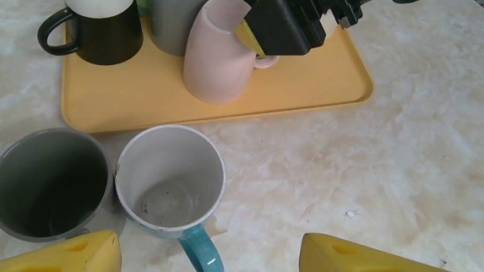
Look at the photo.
With the teal handle and the pink mug at (x=215, y=48) compared, the object at the greater distance from the fingertips is the pink mug.
Carrying the teal handle to the grey mug at (x=49, y=184) means a horizontal move to the left in the frame.
Along the image's vertical axis, the grey mug at (x=49, y=184) is displaced from the teal handle in this direction: up.
